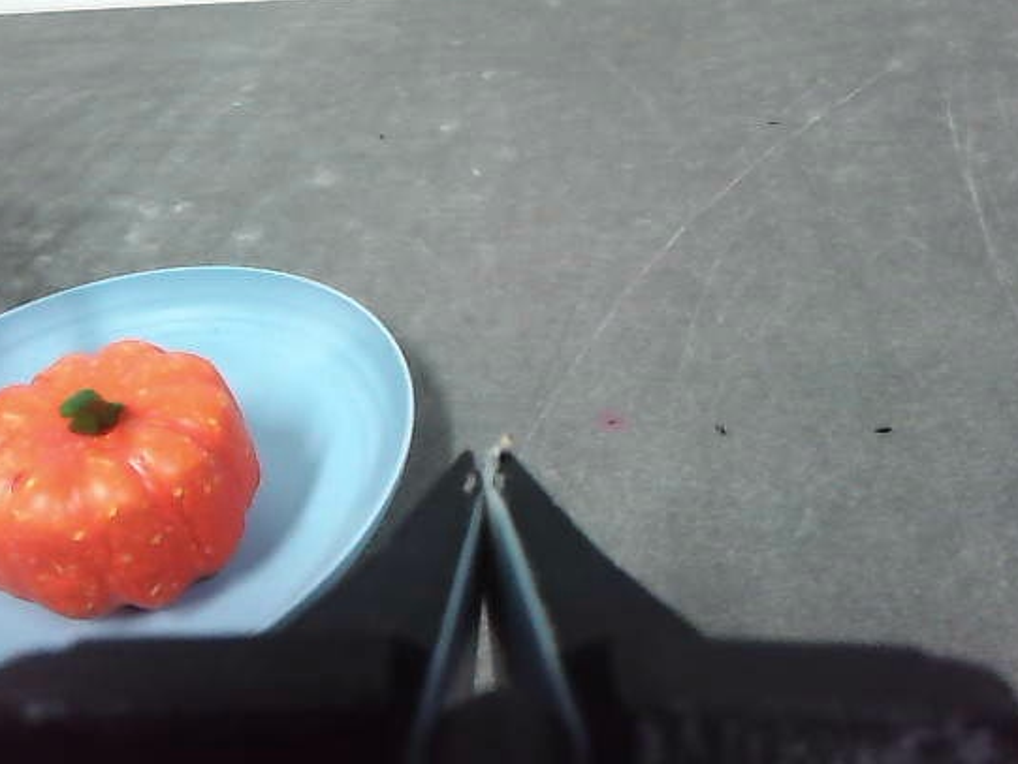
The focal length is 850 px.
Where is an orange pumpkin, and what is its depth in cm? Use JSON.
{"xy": [108, 473], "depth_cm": 22.0}
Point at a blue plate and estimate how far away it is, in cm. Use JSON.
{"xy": [317, 377], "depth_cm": 32.3}
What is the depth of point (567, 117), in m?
0.502
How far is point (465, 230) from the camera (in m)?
0.409
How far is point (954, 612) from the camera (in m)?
0.229
